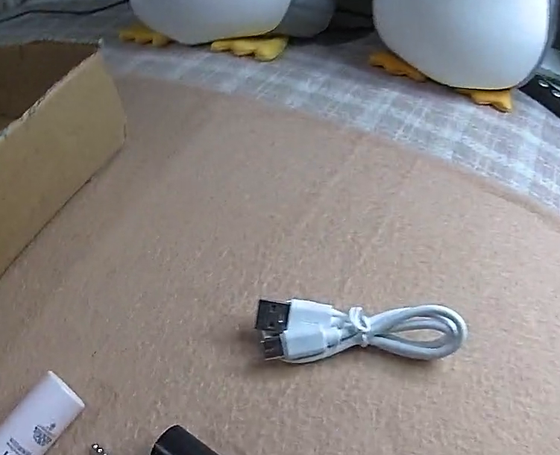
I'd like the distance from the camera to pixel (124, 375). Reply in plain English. The picture puts pixel (124, 375) at a depth of 16.5 centimetres.
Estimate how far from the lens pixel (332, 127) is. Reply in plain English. Relative to the camera, pixel (332, 127) sits at a depth of 26.2 centimetres.
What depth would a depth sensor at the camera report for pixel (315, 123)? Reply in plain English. The depth at pixel (315, 123) is 26.6 centimetres.
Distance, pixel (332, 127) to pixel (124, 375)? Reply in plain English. Measured point to point, pixel (332, 127) and pixel (124, 375) are 17.5 centimetres apart.
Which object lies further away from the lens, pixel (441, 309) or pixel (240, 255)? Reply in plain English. Ranking pixel (441, 309) and pixel (240, 255) by depth, the farther comes out as pixel (240, 255).
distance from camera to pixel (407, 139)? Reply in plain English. The estimated depth of pixel (407, 139) from the camera is 26.0 centimetres.
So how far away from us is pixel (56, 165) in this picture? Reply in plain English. The distance from the camera to pixel (56, 165) is 20.8 centimetres.
